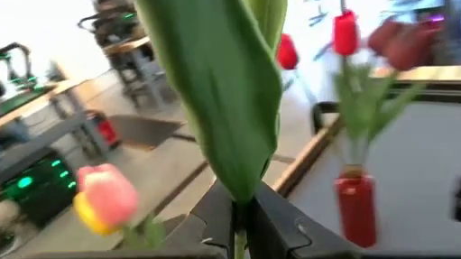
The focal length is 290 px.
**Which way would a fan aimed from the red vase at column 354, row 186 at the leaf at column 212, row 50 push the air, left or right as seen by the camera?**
left

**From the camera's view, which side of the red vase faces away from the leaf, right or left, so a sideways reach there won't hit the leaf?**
right

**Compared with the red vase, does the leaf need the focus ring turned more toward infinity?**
no

